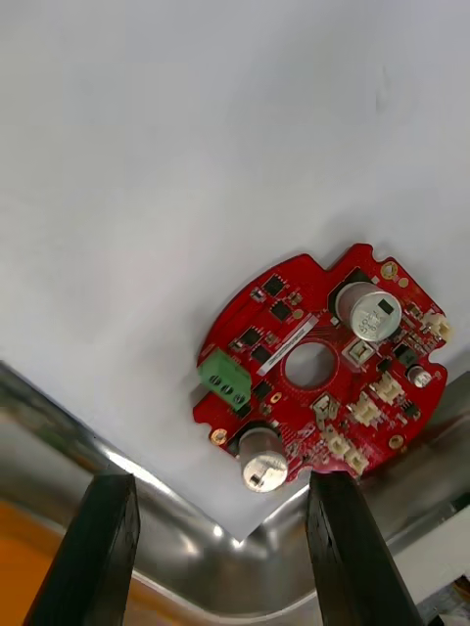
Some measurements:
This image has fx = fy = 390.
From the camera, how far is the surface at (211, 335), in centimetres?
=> 13.1 centimeters
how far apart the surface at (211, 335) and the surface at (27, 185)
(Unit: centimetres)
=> 7.1 centimeters
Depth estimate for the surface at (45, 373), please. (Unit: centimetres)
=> 12.7 centimeters
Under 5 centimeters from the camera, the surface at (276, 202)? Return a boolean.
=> false
